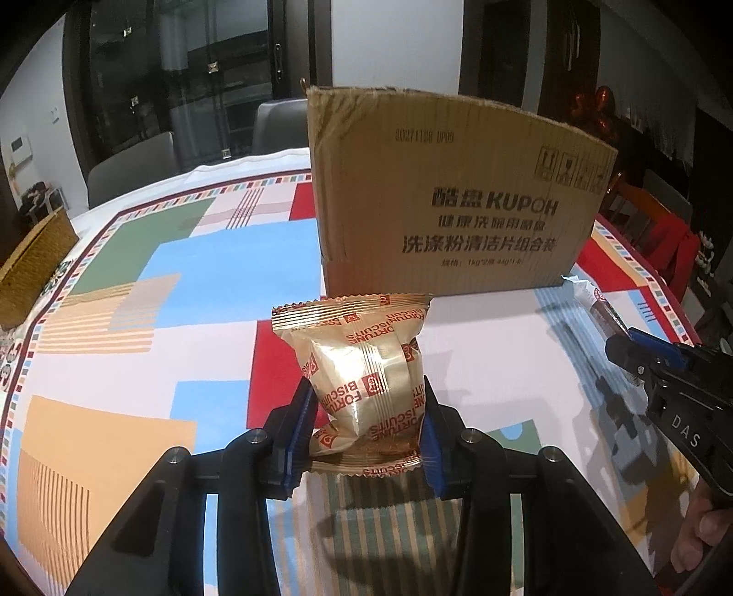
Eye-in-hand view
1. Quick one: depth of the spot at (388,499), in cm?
It's roughly 12.6 cm from the lens.
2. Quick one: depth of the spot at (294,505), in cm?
It's roughly 12.2 cm from the lens.
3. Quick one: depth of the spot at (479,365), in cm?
It's roughly 18.1 cm from the lens.
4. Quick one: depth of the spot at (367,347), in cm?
It's roughly 9.5 cm from the lens.
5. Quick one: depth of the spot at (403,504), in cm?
It's roughly 12.4 cm from the lens.
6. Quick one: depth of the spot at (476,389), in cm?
It's roughly 17.0 cm from the lens.
